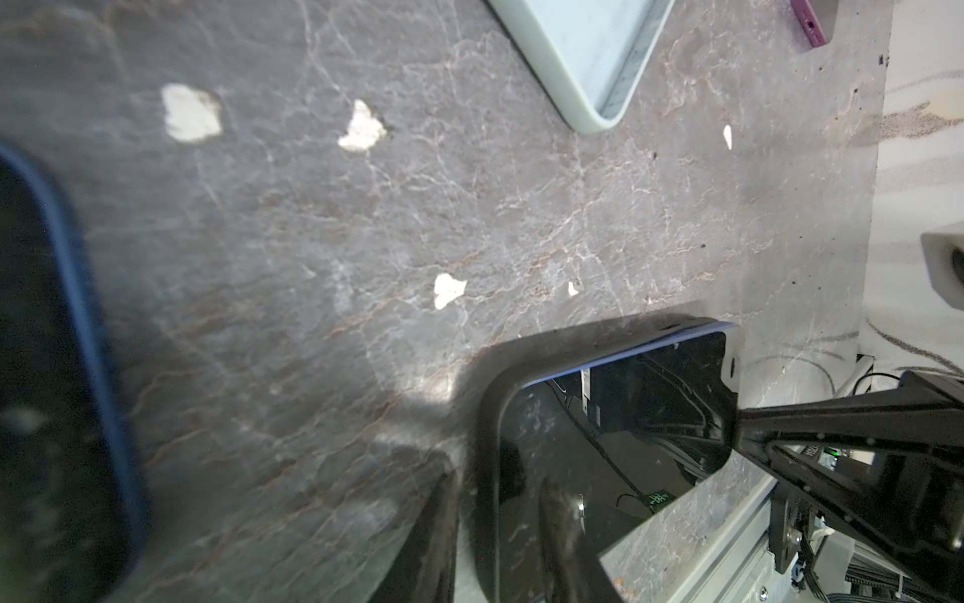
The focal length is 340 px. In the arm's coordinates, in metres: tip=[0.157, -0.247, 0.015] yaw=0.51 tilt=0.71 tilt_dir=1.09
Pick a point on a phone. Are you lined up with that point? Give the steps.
Phone: at (610, 421)
Where the gripper would land if lowered vertically: (490, 492)
Gap right in the image ≈ 0.050 m
Gap up in the image ≈ 0.007 m
Image right, in the arm's axes = (cos(yaw), sin(yaw)) = (cos(0.51), sin(0.51)) = (0.873, 0.488)
Image up, in the arm's axes = (-sin(yaw), cos(yaw)) = (-0.488, 0.873)
Move = gap right × image right + gap up × image up = 0.050 × (0.873, 0.488) + 0.007 × (-0.488, 0.873) = (0.040, 0.031) m
New position = tip + move = (0.157, -0.247) + (0.040, 0.031) = (0.197, -0.216) m
Length of the move = √(0.040² + 0.031²) = 0.051 m
Lined up (within 0.02 m)? 0.051 ≥ 0.02, so no
